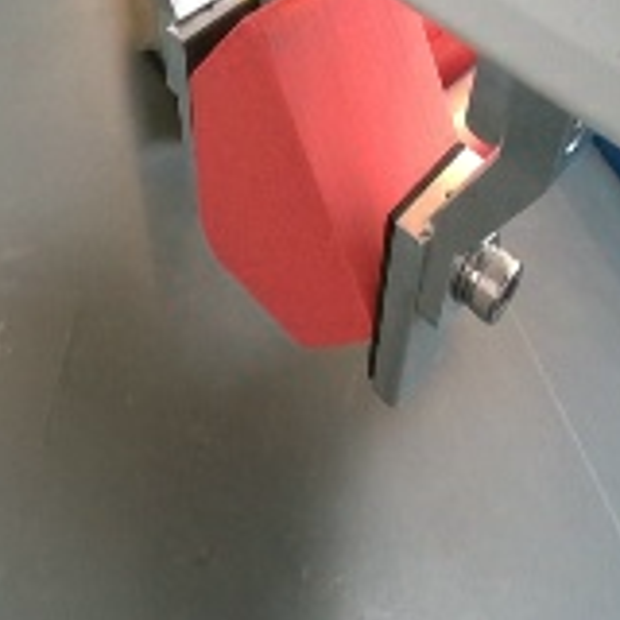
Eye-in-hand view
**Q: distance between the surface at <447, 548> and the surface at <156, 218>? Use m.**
Roughly 0.148 metres in a straight line.

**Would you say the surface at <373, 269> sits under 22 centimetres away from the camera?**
Yes

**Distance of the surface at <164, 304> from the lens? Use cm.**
Maybe 22.5 centimetres.

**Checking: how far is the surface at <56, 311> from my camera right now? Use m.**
Looks like 0.216 metres.

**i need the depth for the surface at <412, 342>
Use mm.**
Close to 135 millimetres.

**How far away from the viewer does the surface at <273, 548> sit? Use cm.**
I'd say 18.0 centimetres.

